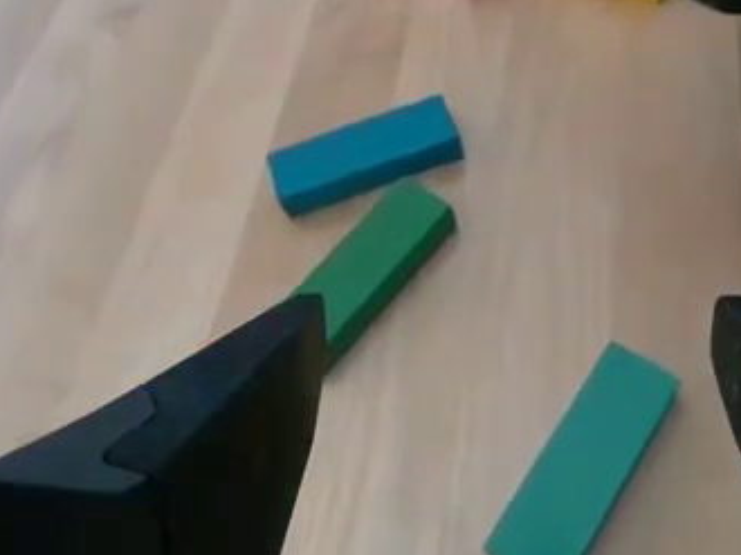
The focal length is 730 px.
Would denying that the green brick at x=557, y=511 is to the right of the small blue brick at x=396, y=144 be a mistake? yes
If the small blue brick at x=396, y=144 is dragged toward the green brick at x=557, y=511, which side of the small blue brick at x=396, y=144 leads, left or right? right
